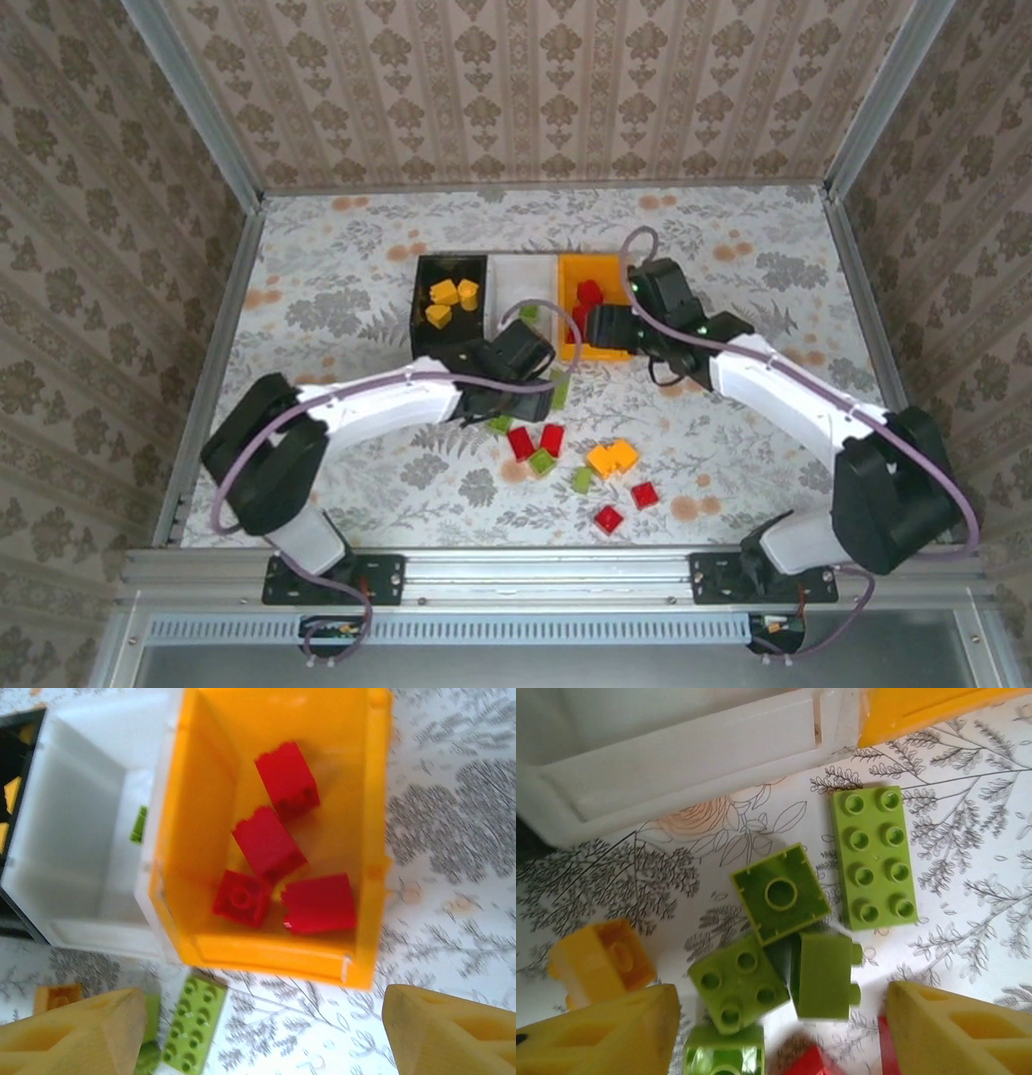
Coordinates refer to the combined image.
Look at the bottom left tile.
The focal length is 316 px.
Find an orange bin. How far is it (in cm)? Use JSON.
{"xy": [367, 849], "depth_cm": 14.3}
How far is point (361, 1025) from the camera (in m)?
0.198
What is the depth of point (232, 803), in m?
0.247
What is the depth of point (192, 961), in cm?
20.3
